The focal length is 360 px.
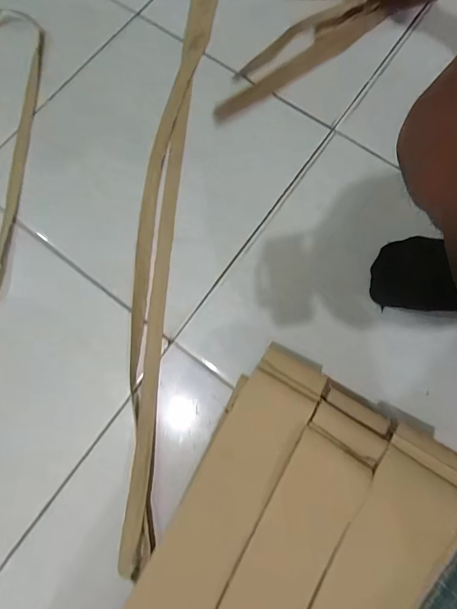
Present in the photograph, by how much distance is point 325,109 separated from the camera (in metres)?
0.614

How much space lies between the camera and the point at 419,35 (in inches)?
21.45

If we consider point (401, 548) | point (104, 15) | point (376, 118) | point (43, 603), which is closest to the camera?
point (401, 548)

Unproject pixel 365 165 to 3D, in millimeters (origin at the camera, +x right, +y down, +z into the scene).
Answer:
(206, -211, 511)

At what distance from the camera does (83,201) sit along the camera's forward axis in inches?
20.67

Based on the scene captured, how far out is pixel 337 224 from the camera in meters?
0.508

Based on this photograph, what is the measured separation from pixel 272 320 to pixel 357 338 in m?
0.113

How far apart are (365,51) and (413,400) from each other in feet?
1.818

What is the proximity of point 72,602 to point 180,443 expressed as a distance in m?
0.190

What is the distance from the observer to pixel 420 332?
1.584 ft

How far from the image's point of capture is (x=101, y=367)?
47.7cm

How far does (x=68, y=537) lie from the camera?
17.77 inches

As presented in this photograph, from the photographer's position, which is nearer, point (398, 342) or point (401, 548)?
point (401, 548)

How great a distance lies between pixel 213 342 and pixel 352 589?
0.274 meters

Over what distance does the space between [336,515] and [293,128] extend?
1.647 ft

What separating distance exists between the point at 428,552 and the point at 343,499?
0.080 metres

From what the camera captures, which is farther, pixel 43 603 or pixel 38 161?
pixel 38 161

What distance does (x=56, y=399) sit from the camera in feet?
1.546

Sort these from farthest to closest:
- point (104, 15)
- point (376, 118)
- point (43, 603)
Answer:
point (104, 15) → point (376, 118) → point (43, 603)

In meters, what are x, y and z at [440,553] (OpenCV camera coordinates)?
(0.187, 0.213, 0.344)

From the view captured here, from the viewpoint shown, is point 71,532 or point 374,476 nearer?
point 374,476

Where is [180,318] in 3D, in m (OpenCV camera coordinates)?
(-0.063, 0.014, 0.488)

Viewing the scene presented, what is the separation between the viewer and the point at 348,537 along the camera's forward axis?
1.167ft
